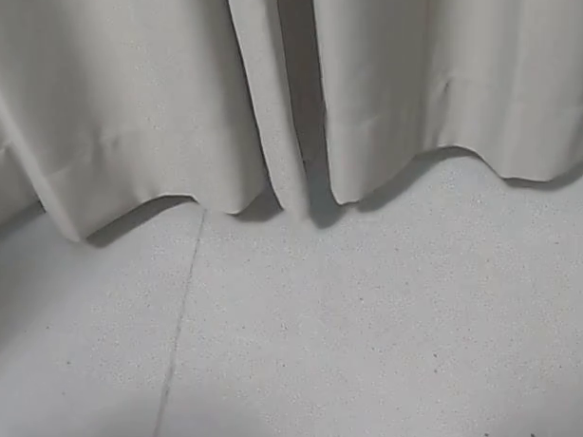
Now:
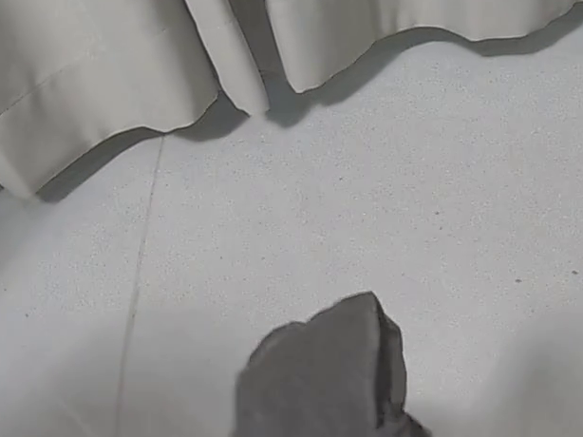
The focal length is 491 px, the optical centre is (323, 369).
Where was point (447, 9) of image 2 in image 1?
[485, 139]
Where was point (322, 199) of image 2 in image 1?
[342, 315]
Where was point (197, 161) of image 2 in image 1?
[236, 243]
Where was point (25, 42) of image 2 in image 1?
[96, 102]
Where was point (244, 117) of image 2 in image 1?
[284, 211]
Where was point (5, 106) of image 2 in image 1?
[69, 157]
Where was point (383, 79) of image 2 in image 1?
[414, 191]
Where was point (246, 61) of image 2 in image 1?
[297, 173]
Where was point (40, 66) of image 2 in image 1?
[107, 125]
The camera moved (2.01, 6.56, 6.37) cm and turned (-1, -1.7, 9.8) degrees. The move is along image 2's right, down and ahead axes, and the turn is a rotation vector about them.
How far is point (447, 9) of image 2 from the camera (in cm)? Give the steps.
Match in image 1: (485, 139)
Lens distortion: too large to triangulate
Depth ≈ 37.8 cm
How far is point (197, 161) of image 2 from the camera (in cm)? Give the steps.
Match in image 1: (236, 243)
Lens distortion: too large to triangulate
Depth ≈ 41.1 cm
